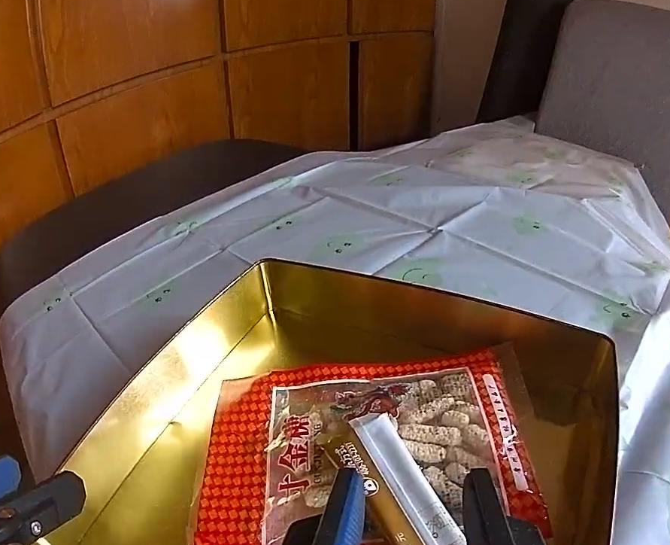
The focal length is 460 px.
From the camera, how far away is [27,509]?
120mm

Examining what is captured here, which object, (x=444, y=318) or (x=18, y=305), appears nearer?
(x=444, y=318)

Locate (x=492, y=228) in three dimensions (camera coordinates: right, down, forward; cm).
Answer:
(17.1, -5.2, 48.8)

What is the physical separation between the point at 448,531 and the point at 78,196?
82.8 centimetres

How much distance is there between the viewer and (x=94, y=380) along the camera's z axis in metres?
0.34

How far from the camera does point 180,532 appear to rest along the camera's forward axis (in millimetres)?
228

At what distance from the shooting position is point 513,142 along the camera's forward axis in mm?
796

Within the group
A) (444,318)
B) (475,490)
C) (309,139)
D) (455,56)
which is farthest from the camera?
(455,56)

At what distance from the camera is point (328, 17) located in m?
1.05

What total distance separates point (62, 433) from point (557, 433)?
361 millimetres

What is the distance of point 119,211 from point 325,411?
20.94 inches

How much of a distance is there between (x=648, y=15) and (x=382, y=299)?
0.93 m

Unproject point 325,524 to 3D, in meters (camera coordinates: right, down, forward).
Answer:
(-0.003, 0.050, 0.084)

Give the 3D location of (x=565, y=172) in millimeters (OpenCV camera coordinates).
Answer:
(353, -171, 658)

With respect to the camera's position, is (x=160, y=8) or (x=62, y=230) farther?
(x=160, y=8)

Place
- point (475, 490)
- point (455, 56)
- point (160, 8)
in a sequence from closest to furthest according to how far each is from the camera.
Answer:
point (475, 490) → point (160, 8) → point (455, 56)

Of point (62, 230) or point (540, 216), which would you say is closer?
point (540, 216)

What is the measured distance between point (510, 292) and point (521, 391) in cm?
14.5

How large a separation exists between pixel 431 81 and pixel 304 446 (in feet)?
4.61

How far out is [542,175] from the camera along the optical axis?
0.64 metres

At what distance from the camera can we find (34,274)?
53.6 centimetres

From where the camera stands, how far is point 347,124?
1.24 metres

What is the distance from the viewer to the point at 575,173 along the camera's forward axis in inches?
25.83
